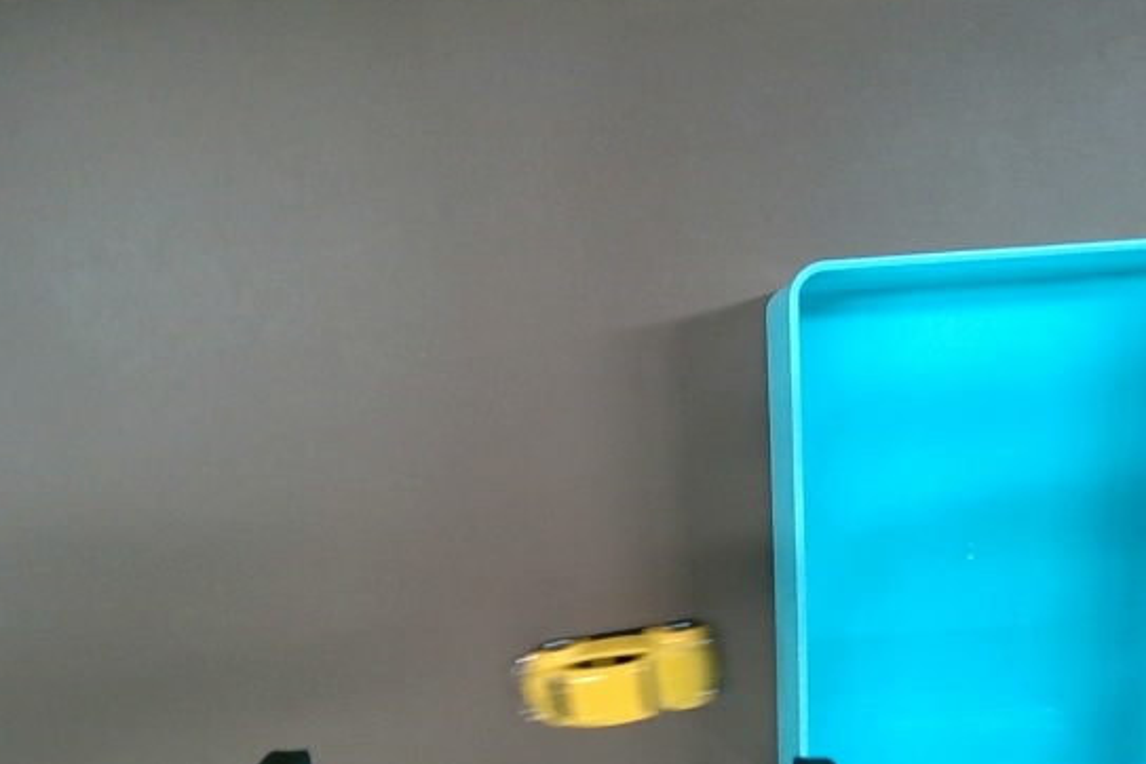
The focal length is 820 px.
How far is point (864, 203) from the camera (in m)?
0.427
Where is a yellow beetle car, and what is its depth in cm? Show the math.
Position in the image: (600, 680)
Endpoints: (520, 691), (717, 662)
Size in the image = √((717 - 520)² + (691 - 662)²) = 199 px
Physical size ≈ 11.5 cm
Depth = focal length × physical size / size in the image = 820 × 11.5 / 199 = 47.4 cm
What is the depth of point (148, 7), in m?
0.405
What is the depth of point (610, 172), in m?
0.423
